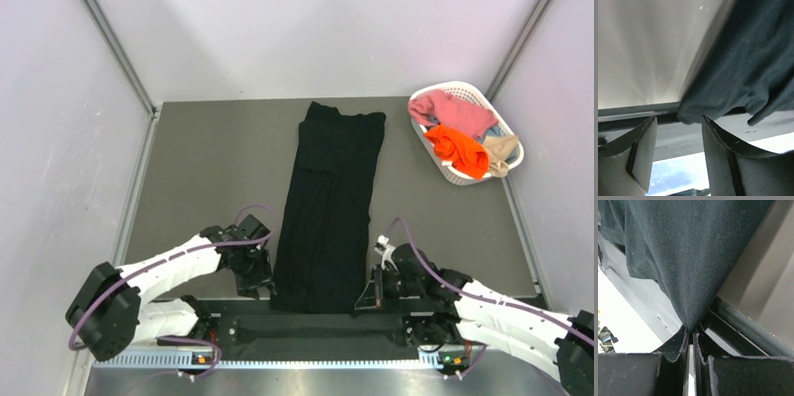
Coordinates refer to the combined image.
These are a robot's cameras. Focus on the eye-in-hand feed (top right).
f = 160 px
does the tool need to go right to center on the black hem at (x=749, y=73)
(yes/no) Yes.
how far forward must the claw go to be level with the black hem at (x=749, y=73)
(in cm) About 2.9 cm.
